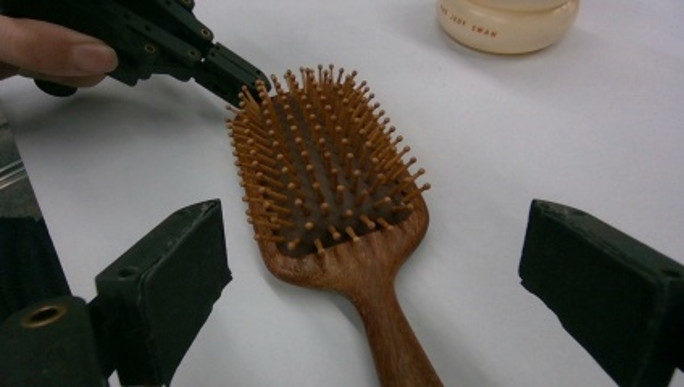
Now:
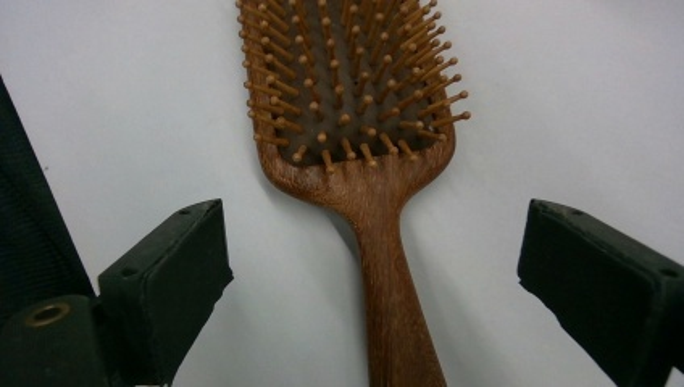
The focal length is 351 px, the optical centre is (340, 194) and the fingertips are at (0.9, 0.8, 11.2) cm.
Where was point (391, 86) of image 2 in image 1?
[357, 174]
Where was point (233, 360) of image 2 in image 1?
out of view
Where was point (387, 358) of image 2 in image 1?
out of view
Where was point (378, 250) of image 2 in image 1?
[378, 316]
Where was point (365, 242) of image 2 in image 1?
[366, 312]
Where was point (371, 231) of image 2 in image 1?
[370, 301]
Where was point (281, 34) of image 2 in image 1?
[268, 157]
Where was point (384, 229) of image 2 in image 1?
[381, 297]
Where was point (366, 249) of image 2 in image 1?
[368, 319]
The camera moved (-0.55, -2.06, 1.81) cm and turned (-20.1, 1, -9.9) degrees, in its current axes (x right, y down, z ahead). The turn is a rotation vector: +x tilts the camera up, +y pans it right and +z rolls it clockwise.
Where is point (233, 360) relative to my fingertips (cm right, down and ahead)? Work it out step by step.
In image 1: out of view, so can't triangulate
Estimated depth ≈ 13.1 cm
Right of the camera = (x - centre x) × depth / focal length = (233 - 340) × 13.1 / 351 = -4.0 cm
Down from the camera = (y - centre y) × depth / focal length = (360 - 194) × 13.1 / 351 = 6.2 cm
Offset = (right, down, depth) - fingertips = (-4.0, 6.2, 13.1) - (0.9, 0.8, 11.2) = (-4.9, 5.4, 1.9) cm
Between the fingers? no
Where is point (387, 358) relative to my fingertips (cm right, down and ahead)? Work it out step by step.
In image 1: out of view, so can't triangulate
Estimated depth ≈ 12.0 cm
Right of the camera = (x - centre x) × depth / focal length = (387 - 340) × 12.0 / 351 = 1.6 cm
Down from the camera = (y - centre y) × depth / focal length = (358 - 194) × 12.0 / 351 = 5.6 cm
Offset = (right, down, depth) - fingertips = (1.6, 5.6, 12.0) - (0.9, 0.8, 11.2) = (0.7, 4.8, 0.8) cm
Between the fingers? no
